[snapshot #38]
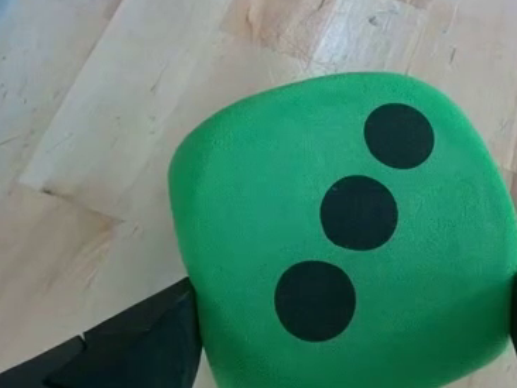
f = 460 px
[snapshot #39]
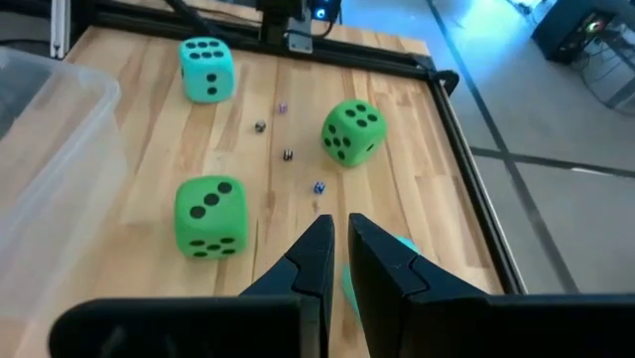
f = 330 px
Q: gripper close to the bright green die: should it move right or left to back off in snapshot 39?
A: right
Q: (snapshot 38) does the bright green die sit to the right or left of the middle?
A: right
